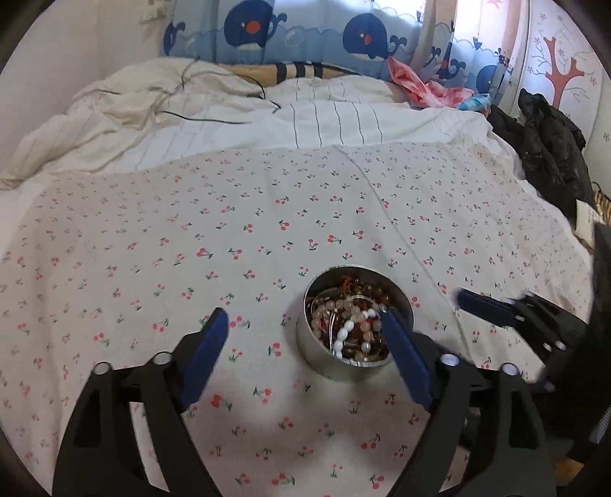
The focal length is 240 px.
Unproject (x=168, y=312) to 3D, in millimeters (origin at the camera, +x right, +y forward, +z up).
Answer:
(-130, 195, -61)

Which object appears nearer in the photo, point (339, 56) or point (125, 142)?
point (125, 142)

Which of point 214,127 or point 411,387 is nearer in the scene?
point 411,387

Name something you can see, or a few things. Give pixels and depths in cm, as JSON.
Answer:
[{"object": "bed", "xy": [267, 214], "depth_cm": 30.8}, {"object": "duvet", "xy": [229, 115], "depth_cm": 51.5}]

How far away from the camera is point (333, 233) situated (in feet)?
0.98

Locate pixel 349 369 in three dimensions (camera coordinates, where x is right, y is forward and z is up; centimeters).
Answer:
(3.4, 15.7, -9.0)

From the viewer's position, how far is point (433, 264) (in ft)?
0.87

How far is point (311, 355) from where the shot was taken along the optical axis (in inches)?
6.91

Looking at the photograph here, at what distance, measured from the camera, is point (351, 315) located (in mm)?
189

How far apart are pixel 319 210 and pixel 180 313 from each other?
22.3 cm

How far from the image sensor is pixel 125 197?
0.32 metres

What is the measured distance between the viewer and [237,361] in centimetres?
18.0

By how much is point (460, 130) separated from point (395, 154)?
1.294ft

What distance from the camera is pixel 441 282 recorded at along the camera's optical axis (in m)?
0.25

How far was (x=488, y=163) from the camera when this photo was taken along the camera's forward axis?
1.623ft

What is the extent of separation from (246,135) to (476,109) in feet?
3.18

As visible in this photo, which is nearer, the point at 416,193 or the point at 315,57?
the point at 416,193

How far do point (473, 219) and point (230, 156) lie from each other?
45.1cm
